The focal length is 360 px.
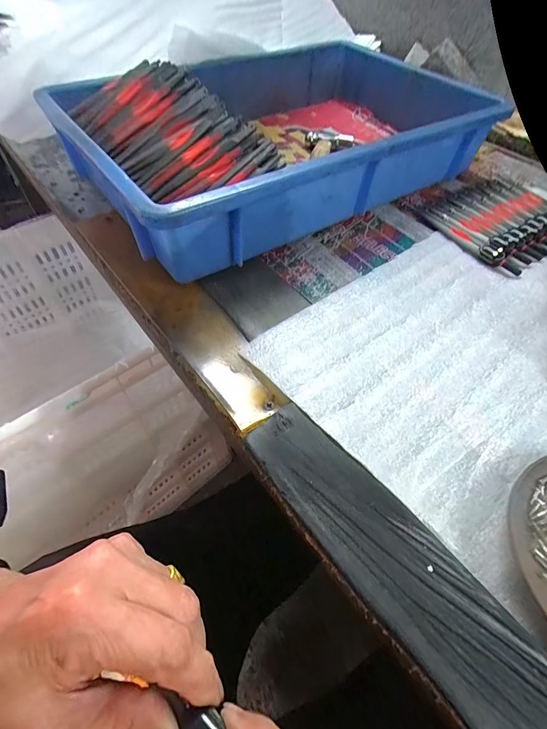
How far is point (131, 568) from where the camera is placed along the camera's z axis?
158mm

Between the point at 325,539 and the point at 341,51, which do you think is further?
the point at 341,51

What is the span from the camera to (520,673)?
159mm

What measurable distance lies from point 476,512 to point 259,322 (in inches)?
7.52

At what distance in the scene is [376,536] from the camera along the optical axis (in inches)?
7.59

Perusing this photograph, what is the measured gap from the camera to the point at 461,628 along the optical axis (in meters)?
0.168

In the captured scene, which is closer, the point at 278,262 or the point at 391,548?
the point at 391,548

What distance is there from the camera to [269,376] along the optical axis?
24.8 cm

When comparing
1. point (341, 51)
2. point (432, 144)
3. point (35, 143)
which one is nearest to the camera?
point (432, 144)

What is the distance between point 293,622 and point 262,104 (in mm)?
895

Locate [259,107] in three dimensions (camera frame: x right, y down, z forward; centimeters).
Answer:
(-1.9, -36.1, 50.3)

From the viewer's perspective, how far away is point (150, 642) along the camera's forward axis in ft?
0.447

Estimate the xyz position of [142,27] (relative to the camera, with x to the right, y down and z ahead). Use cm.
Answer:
(-12.5, -32.3, 34.3)

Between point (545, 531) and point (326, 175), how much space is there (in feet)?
0.939

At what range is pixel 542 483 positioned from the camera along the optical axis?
0.670 feet

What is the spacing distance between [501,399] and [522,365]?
0.037 metres

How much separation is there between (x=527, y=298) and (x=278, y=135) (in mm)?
368

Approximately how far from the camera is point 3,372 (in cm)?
63.8

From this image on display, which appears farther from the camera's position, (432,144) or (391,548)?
(432,144)

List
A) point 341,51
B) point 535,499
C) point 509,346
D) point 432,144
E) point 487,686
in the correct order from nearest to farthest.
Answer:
point 487,686, point 535,499, point 509,346, point 432,144, point 341,51

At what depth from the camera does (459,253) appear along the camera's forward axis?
0.350 meters

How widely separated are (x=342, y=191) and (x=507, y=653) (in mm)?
338

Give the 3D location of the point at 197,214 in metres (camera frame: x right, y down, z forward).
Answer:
(-0.052, -0.102, 0.243)
